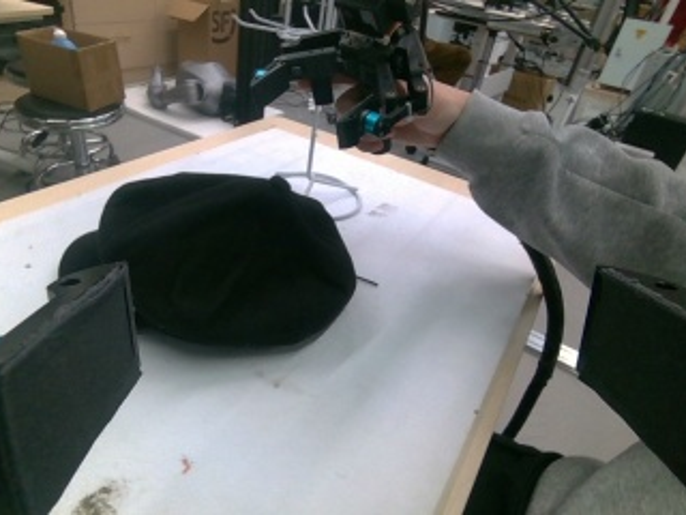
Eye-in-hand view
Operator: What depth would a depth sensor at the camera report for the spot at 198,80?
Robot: 98.3 inches
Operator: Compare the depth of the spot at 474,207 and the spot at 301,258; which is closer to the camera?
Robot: the spot at 301,258
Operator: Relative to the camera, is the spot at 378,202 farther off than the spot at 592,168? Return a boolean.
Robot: true
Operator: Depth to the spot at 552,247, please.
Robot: 17.3 inches
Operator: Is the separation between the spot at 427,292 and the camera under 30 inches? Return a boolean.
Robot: true
